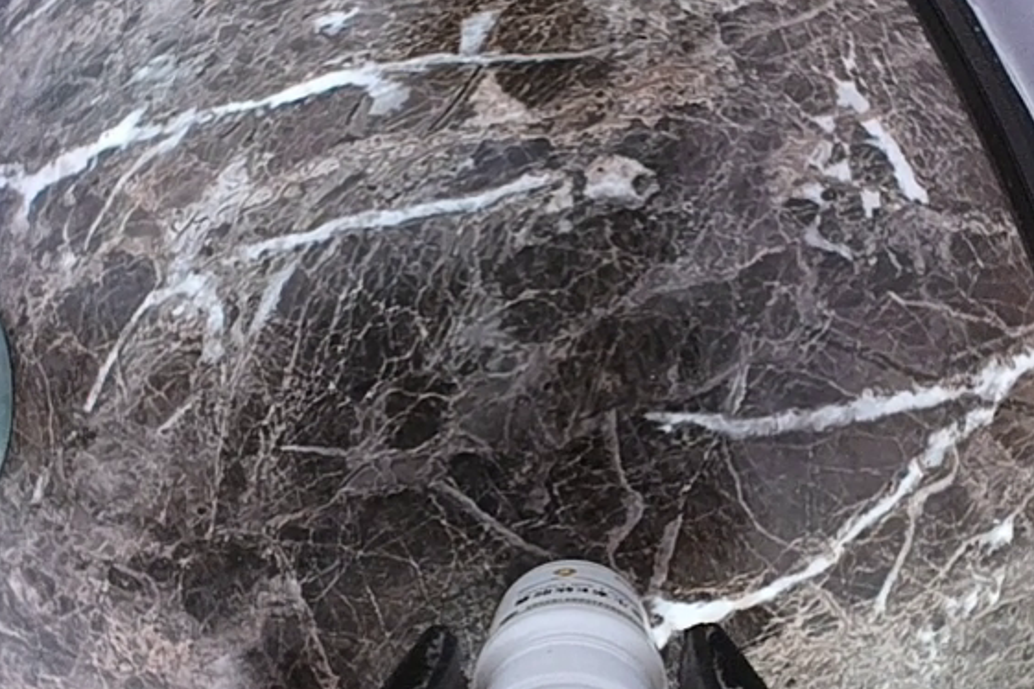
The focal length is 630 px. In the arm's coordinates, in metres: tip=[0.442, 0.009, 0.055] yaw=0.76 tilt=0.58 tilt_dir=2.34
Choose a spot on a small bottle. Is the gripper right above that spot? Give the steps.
Small bottle: pixel (570, 673)
Spot straight below the gripper: (573, 655)
Gap right in the image ~ 0.000 m
Gap up in the image ~ 0.003 m
Image right, in the arm's axes = (cos(yaw), sin(yaw)) = (cos(0.76), sin(0.76)) = (0.725, 0.689)
Image up, in the arm's axes = (-sin(yaw), cos(yaw)) = (-0.689, 0.725)
Move = gap right * image right + gap up * image up = 0.000 * (0.725, 0.689) + 0.003 * (-0.689, 0.725) = (-0.002, 0.002) m
New position = tip + move = (0.442, 0.009) + (-0.002, 0.002) = (0.440, 0.011) m
Distance to move = sqrt((-0.002)**2 + 0.002**2) = 0.003 m
Lined up (within 0.02 m)? 0.003 < 0.02, so yes
